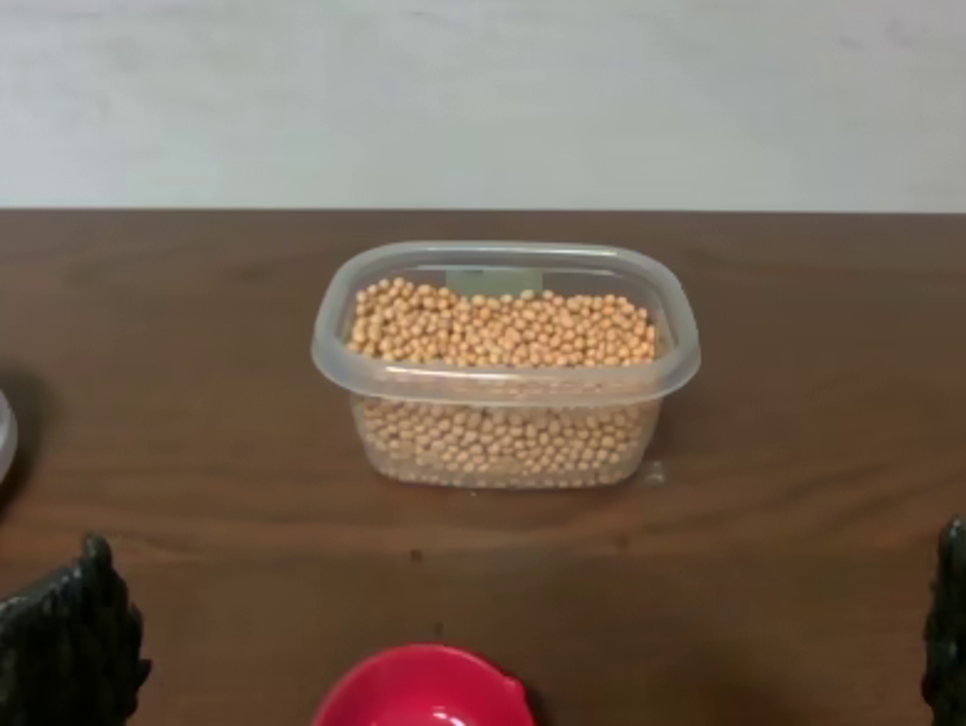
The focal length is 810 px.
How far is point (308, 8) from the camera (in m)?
0.52
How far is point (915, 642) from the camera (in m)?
0.29
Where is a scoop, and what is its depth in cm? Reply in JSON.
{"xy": [419, 722], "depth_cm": 23.9}
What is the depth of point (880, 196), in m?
0.62
